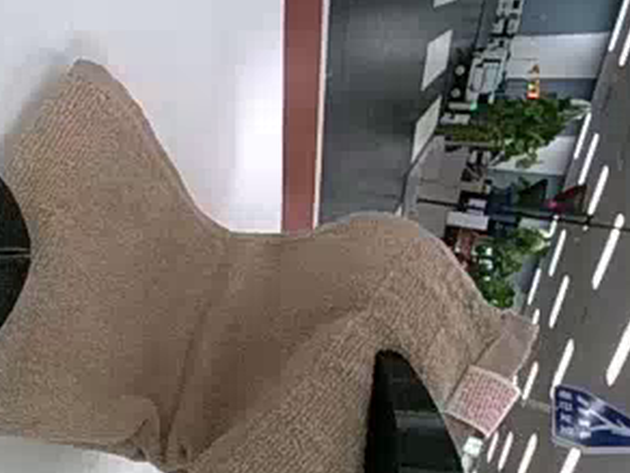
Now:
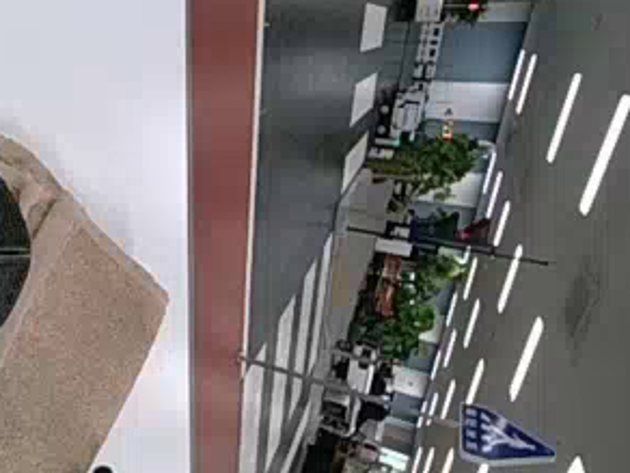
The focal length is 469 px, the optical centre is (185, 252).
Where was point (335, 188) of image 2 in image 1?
[404, 158]
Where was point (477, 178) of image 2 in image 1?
[568, 141]
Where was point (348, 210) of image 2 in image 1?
[418, 181]
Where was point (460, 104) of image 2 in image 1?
[549, 60]
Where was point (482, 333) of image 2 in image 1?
[571, 313]
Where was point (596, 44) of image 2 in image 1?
out of view
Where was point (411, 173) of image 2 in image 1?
[489, 139]
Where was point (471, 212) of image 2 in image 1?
[559, 180]
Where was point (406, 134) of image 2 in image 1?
[484, 97]
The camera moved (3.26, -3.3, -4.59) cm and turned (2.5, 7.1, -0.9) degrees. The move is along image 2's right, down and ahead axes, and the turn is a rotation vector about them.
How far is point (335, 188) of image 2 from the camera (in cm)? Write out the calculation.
Same point in image 1: (404, 158)
Lens distortion: small
Without the rotation = (404, 158) rotated by (-2.5, -7.1, 0.9) degrees = (337, 186)
Parallax in x = 337 - 335 = 2 px, too small to triangulate
Depth by eye: about 627.1 cm
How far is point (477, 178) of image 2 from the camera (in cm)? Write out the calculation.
Same point in image 1: (568, 141)
Lens distortion: small
Without the rotation = (568, 141) rotated by (-2.5, -7.1, 0.9) degrees = (478, 176)
Parallax in y = 176 - 178 = -2 px, too small to triangulate
Depth by eye: about 1288.5 cm
